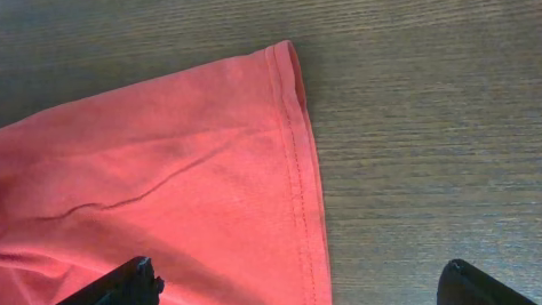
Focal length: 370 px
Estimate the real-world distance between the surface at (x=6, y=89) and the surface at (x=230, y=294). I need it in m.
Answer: approx. 0.204 m
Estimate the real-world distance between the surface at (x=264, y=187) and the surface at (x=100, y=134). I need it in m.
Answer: approx. 0.106 m
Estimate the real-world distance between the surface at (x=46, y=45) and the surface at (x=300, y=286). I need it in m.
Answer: approx. 0.227 m
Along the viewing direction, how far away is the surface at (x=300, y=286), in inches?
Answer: approx. 7.9 in
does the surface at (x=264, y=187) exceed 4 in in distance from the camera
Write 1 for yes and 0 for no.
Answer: 1
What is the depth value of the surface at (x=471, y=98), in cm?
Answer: approx. 18.9 cm
